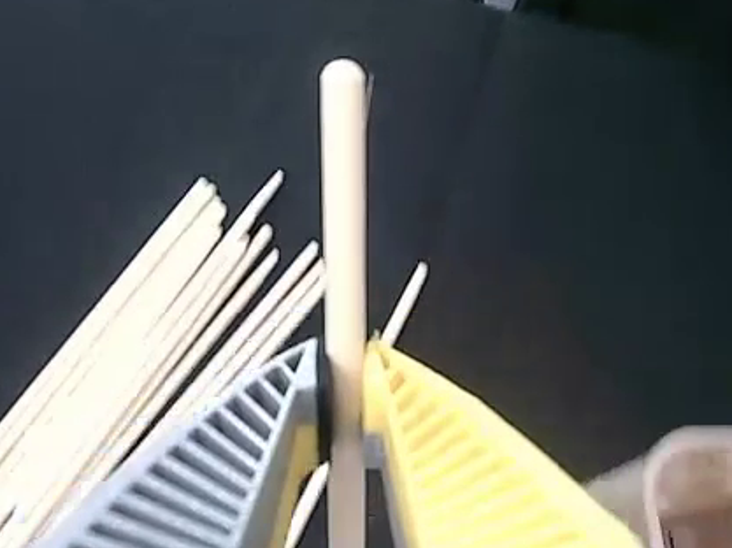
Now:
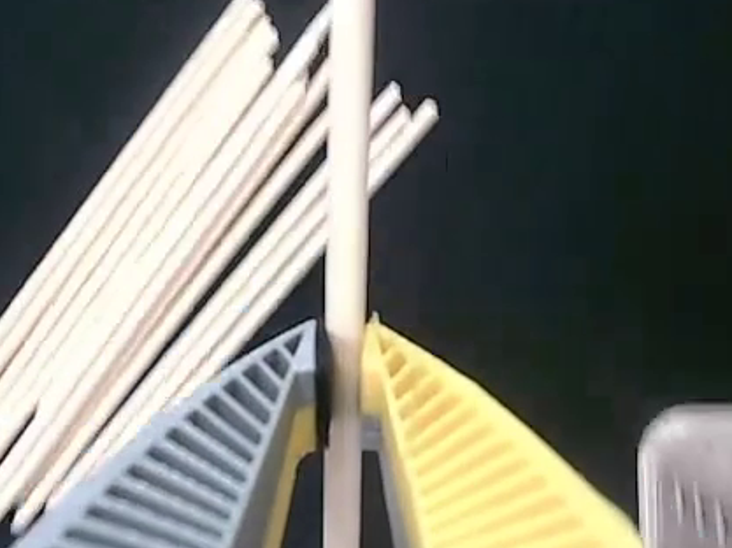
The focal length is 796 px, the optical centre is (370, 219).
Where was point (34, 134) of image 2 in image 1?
[31, 288]
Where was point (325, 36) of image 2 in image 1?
[261, 211]
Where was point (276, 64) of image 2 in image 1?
[224, 231]
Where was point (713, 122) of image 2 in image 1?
[549, 267]
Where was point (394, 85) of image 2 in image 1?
[314, 243]
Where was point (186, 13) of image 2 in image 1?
[157, 197]
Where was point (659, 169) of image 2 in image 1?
[513, 302]
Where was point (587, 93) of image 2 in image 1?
[456, 249]
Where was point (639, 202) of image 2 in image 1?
[500, 327]
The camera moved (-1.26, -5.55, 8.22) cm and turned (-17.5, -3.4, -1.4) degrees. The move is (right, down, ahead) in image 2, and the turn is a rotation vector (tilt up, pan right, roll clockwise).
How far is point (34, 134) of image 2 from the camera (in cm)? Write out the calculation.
In image 1: (31, 288)
Lens distortion: small
Corrected for the turn = (31, 288) rotated by (17.5, 3.4, 1.4) degrees = (80, 35)
Parallax in y = 35 - 134 = -99 px
Pixels from centre = 35 - 219 = -184 px
Depth = (focal length × move down - pixels from centre × move ahead) / parallax = (796 × (-5.55) - (-184) × 8.22) / (-99) = (-4417.8 - (-1512.48)) / (-99) = -2905.32 / (-99) = 29.3 cm
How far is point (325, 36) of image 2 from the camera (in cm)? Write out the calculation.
In image 1: (261, 211)
Lens distortion: small
Corrected for the turn = (261, 211) rotated by (17.5, 3.4, 1.4) degrees = (308, -42)
Parallax in y = -42 - 36 = -78 px
Pixels from centre = -42 - 219 = -261 px
Depth = (focal length × move down - pixels from centre × move ahead) / parallax = (796 × (-5.55) - (-261) × 8.22) / (-78) = (-4417.8 - (-2145.42)) / (-78) = -2272.38 / (-78) = 29.1 cm
